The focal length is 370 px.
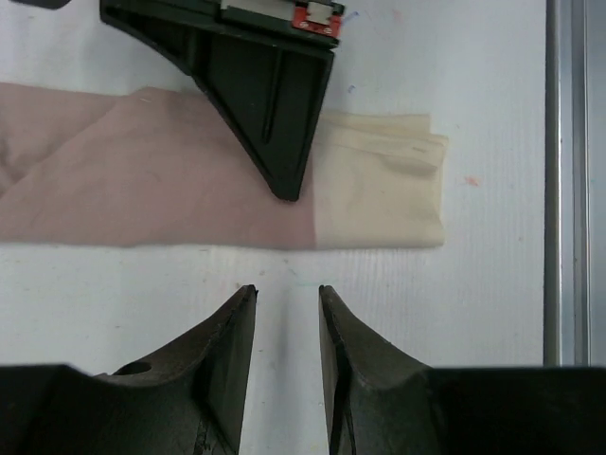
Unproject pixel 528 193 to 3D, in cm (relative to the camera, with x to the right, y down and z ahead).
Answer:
(13.7, -2.3, 22.9)

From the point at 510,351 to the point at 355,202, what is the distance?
0.421 ft

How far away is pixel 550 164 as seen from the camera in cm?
23.1

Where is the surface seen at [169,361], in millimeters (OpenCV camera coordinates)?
(-29, 27, 76)

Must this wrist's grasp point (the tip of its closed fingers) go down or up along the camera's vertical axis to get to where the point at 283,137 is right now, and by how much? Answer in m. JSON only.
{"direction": "up", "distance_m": 0.074}

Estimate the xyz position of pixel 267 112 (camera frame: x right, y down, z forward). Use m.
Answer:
(-0.021, -0.060, 0.188)

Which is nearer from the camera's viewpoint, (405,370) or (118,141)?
(405,370)

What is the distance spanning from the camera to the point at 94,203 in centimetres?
21.9

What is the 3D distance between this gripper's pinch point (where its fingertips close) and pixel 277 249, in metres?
0.074

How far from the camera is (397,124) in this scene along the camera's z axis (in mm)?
231

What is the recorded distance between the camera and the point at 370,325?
0.217 meters

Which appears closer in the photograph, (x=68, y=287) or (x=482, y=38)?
(x=68, y=287)

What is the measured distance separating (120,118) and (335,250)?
6.10 inches

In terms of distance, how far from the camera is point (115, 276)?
0.707 feet

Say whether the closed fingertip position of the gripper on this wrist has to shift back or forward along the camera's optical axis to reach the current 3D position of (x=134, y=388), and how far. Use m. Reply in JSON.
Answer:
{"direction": "back", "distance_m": 0.107}

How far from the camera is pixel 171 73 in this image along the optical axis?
0.751 ft

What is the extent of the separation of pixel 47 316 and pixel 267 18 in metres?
0.202

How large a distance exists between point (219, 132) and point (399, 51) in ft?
0.413

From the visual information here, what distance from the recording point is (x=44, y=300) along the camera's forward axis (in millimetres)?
213

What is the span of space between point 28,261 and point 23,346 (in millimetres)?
49

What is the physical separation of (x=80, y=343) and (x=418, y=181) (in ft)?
0.727

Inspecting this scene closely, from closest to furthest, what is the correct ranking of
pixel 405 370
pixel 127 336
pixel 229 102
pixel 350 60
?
pixel 405 370, pixel 229 102, pixel 127 336, pixel 350 60

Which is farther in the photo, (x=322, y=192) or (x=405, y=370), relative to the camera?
(x=322, y=192)

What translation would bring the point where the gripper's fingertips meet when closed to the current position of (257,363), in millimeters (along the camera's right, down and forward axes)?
(-22, 52, 65)

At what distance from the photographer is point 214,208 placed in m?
0.220

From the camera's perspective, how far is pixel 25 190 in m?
0.219

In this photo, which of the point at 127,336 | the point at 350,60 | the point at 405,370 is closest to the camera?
the point at 405,370
